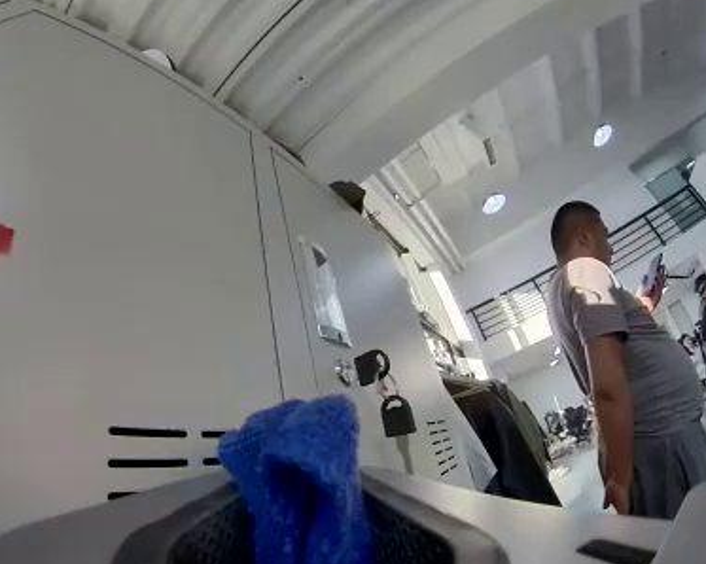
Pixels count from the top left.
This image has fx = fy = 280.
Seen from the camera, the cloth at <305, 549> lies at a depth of 6 centimetres.
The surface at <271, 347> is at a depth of 15 centimetres.
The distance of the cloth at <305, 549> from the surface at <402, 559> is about 3 centimetres.
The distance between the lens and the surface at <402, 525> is 6 centimetres.
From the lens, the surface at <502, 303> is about 597 centimetres away.
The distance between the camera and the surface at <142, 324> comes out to 9 centimetres.
